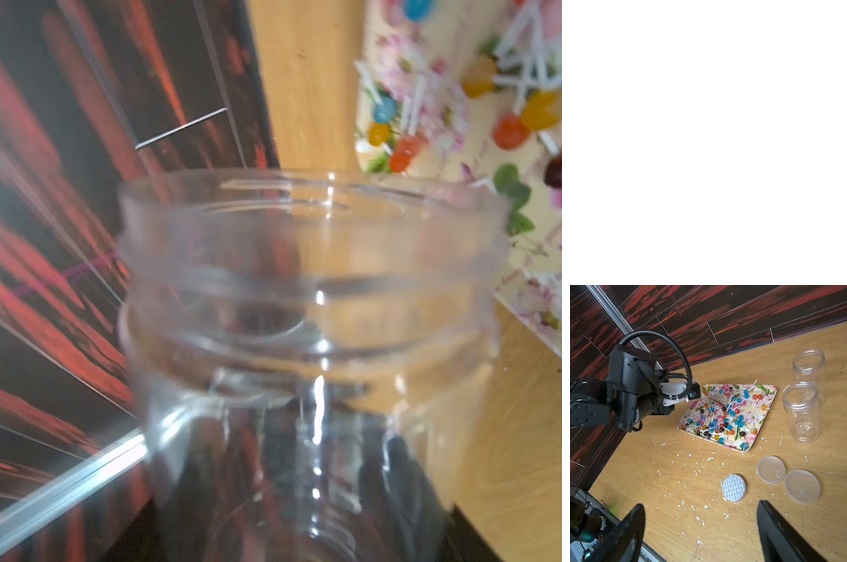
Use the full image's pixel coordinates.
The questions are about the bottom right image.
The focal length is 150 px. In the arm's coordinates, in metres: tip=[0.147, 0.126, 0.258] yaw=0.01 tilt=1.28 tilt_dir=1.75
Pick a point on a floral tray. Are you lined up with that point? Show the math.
Floral tray: at (771, 390)
Where the gripper would land if it went straight down: (777, 556)
Error right in the picture: about 0.100 m (as if seen from straight overhead; perspective puts the point's pixel left of the landing spot)
Error up in the picture: about 0.345 m
Picture right, in the arm's axes = (cos(yaw), sin(yaw)) = (cos(0.01), sin(0.01)) = (1.000, 0.010)
Picture up, in the arm's axes = (-sin(yaw), cos(yaw)) = (-0.010, 1.000)
Move = error right * picture right + error up * picture up = 0.100 * (1.000, 0.010) + 0.345 * (-0.010, 1.000) = (0.097, 0.346) m
Goal = tip + move = (0.147, 0.126) + (0.097, 0.346) = (0.244, 0.472) m
Distance to move = sqrt(0.097^2 + 0.346^2) = 0.359 m
Lined up (within 0.02 m)? 0.359 >= 0.02, so no
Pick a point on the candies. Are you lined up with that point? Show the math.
Candies: at (725, 416)
Where the gripper would land if it went straight down: (777, 556)
Error right in the picture: about -0.044 m
Error up in the picture: about 0.317 m
Picture right, in the arm's axes = (cos(yaw), sin(yaw)) = (cos(0.01), sin(0.01)) = (1.000, 0.010)
Picture up, in the arm's axes = (-sin(yaw), cos(yaw)) = (-0.010, 1.000)
Move = error right * picture right + error up * picture up = -0.044 * (1.000, 0.010) + 0.317 * (-0.010, 1.000) = (-0.047, 0.317) m
Goal = tip + move = (0.147, 0.126) + (-0.047, 0.317) = (0.100, 0.443) m
Distance to move = sqrt((-0.047)^2 + 0.317^2) = 0.320 m
Lined up (within 0.02 m)? 0.320 >= 0.02, so no
